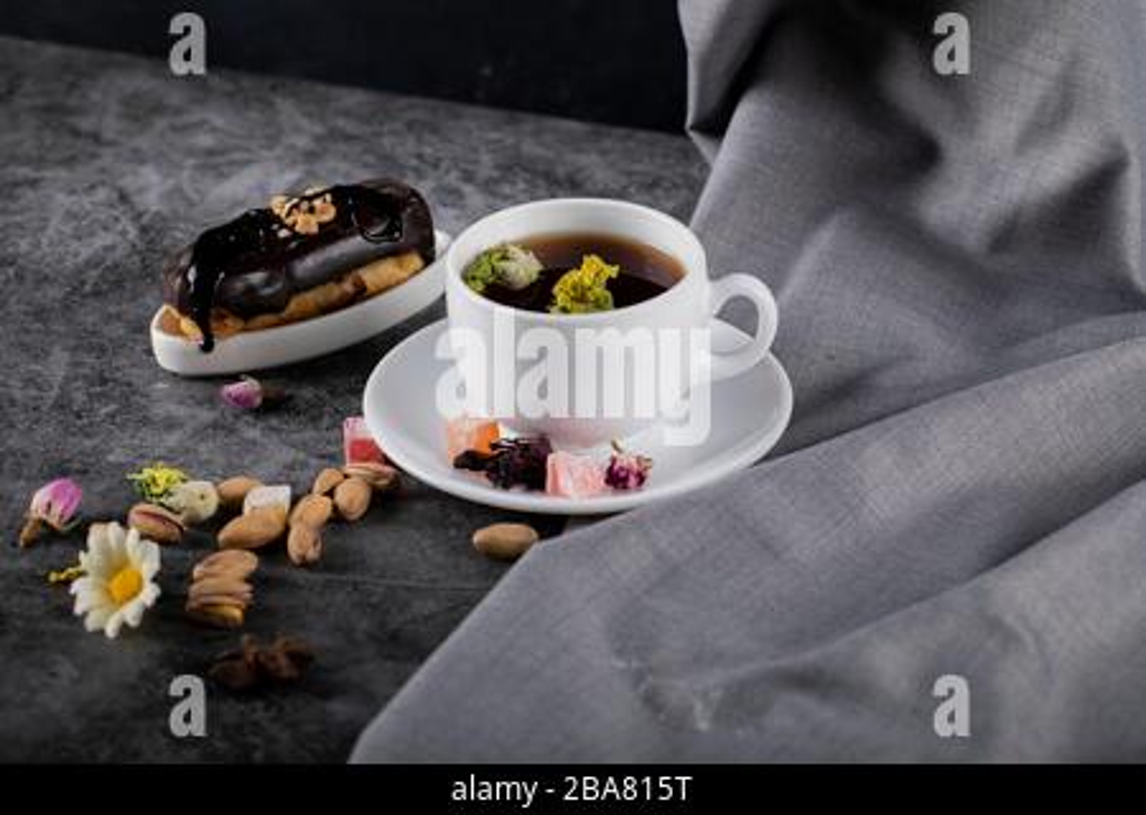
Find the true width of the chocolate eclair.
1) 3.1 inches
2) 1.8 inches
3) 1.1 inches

2

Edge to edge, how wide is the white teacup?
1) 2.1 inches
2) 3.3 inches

2

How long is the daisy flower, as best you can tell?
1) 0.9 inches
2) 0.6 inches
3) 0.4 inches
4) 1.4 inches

4

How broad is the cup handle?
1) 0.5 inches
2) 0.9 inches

2

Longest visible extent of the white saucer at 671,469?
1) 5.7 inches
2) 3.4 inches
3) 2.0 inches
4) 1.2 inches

1

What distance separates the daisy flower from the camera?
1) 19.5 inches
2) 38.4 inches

2

